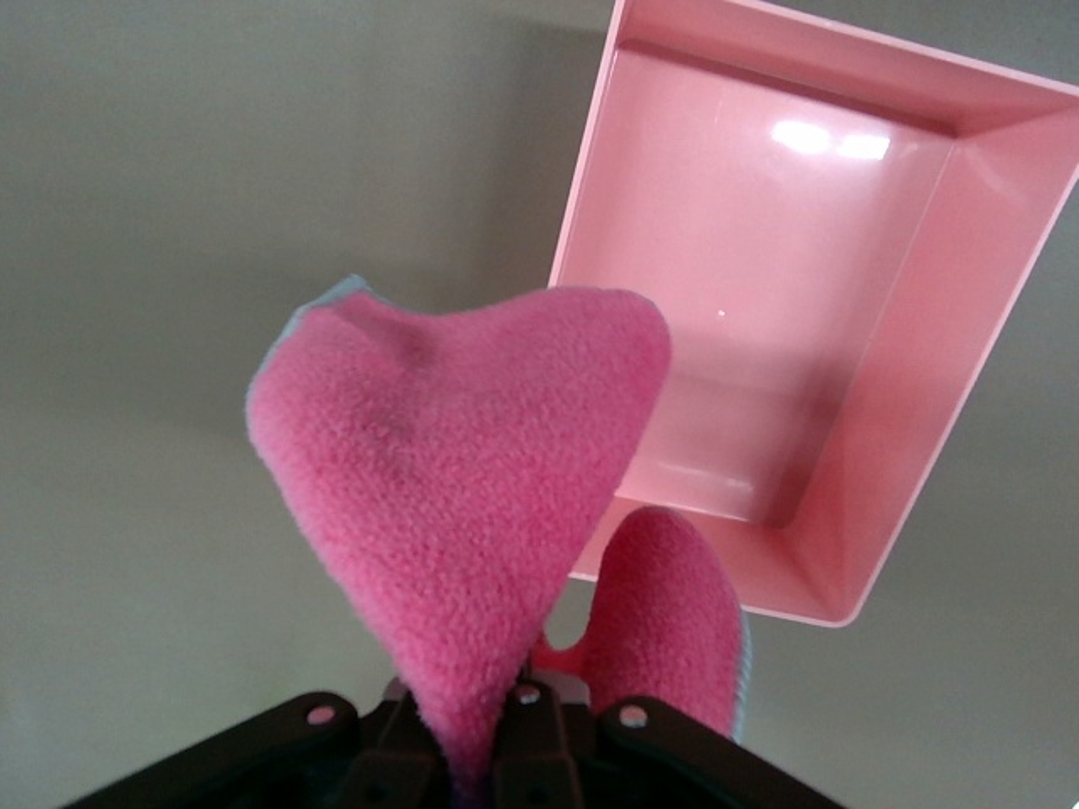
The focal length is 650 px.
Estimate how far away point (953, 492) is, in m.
0.491
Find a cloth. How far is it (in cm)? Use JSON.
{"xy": [474, 439], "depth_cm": 14.0}
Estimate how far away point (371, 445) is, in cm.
13.5
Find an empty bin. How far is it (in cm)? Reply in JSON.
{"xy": [988, 334], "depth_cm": 34.6}
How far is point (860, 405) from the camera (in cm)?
44.5
